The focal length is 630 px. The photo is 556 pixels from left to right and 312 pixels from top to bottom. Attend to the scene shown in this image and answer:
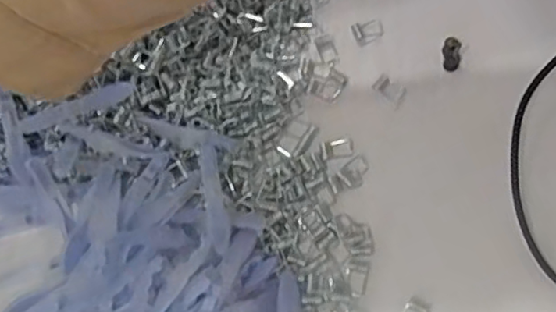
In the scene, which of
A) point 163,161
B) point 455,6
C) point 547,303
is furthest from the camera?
point 455,6

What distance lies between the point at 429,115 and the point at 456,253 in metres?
0.104

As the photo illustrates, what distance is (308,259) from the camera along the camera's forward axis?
41.9 cm

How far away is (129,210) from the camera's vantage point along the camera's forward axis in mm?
435

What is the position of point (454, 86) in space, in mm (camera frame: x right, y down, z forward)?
(131, -52, 461)

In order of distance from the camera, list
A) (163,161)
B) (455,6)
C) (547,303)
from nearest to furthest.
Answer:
(547,303)
(163,161)
(455,6)

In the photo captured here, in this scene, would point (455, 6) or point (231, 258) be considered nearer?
point (231, 258)

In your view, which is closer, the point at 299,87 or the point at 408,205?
the point at 408,205

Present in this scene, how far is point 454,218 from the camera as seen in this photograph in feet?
1.380

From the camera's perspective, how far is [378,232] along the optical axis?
1.388 ft

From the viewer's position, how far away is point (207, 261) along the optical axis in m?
0.399

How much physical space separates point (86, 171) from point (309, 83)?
0.174m

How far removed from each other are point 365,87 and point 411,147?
0.060m

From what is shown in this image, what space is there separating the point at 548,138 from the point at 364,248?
157mm

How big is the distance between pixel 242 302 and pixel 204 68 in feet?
0.593

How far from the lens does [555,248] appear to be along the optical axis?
405 mm

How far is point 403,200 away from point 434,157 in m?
0.040

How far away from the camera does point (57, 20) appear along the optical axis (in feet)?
0.986

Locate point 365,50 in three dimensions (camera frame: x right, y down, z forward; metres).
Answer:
(0.068, -0.082, 0.484)

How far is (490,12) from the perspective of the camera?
1.584 ft

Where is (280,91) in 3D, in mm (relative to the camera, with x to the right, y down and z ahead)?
(2, -48, 467)

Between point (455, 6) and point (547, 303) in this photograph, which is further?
point (455, 6)

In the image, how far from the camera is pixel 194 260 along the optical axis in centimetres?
38.9
